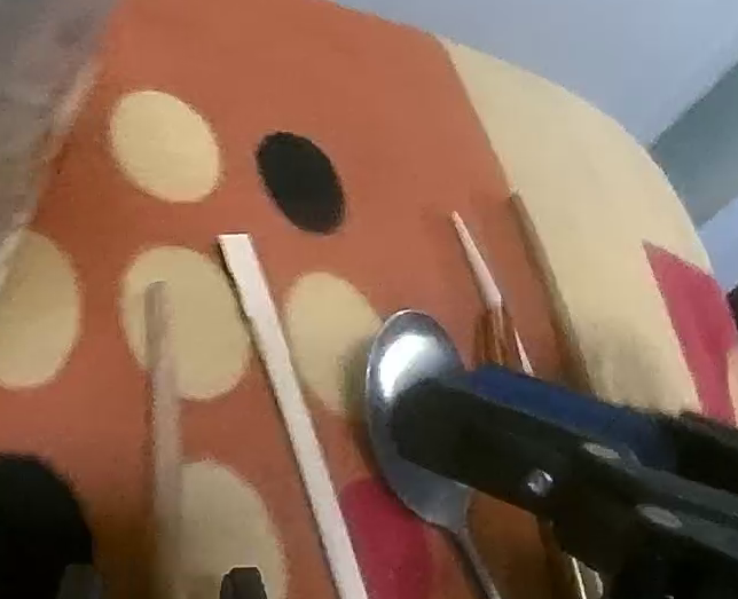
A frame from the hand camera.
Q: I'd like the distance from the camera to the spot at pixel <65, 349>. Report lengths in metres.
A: 0.140
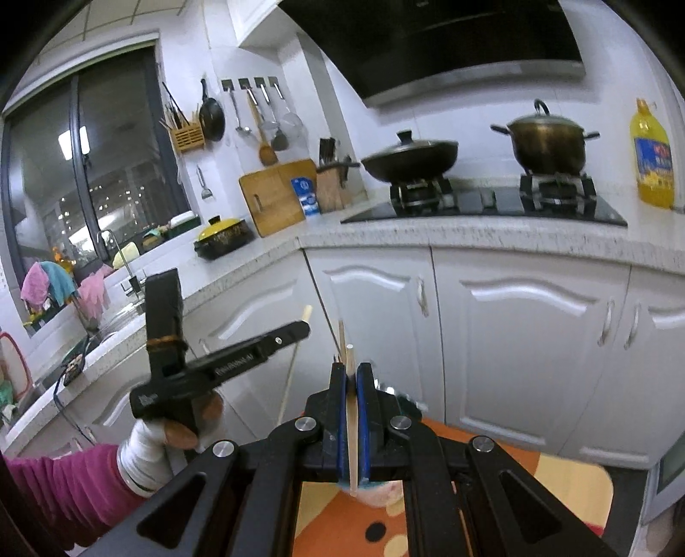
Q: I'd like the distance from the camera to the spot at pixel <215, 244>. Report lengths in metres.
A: 0.929
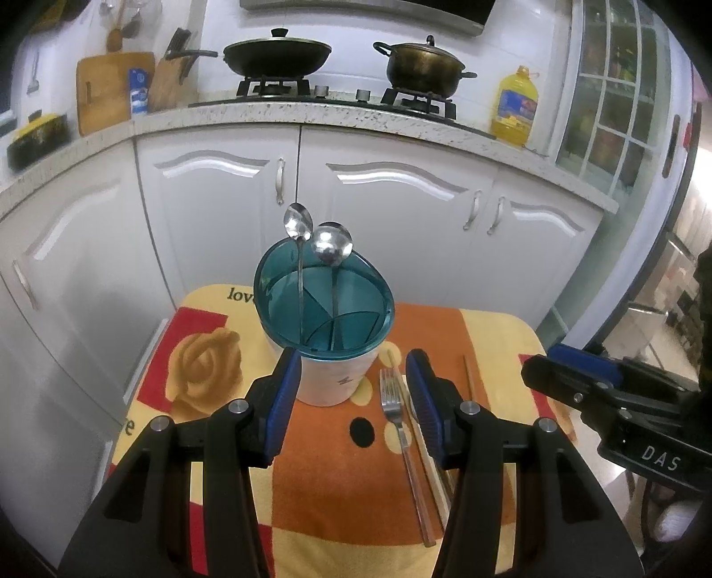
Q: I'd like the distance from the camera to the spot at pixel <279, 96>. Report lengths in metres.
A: 0.541
